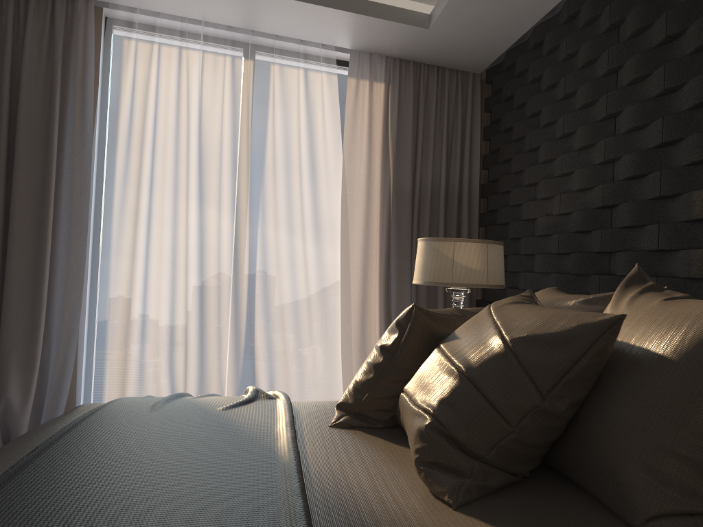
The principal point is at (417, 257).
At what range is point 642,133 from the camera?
2435 millimetres

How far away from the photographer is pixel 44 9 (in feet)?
10.8

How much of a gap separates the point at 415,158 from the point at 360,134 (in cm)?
44

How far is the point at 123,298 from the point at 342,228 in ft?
4.42

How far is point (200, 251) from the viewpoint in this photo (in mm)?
3623

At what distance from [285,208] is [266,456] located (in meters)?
2.61

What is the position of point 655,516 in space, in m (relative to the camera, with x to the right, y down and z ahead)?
(0.42, 0.46, 1.08)

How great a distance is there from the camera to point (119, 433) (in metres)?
1.55

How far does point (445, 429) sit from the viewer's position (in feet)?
4.16

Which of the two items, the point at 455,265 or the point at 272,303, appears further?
the point at 272,303

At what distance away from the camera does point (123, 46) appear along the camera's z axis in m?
3.43

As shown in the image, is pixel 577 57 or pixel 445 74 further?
pixel 445 74

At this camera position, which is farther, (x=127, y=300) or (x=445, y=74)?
(x=445, y=74)

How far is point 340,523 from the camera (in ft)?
3.55

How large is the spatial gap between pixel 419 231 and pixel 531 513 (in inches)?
120

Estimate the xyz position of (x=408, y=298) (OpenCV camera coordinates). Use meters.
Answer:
(-0.06, 0.27, 4.02)

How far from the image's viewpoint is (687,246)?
2.12 metres

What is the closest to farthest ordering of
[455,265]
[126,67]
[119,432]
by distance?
[119,432] → [455,265] → [126,67]

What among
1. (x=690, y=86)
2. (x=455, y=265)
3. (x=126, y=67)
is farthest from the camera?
(x=126, y=67)

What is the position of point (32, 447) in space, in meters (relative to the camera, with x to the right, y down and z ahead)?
(-0.98, 0.48, 1.54)

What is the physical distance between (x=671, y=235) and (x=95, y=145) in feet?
9.94

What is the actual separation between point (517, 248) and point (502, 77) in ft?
3.79

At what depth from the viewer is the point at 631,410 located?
46.6 inches
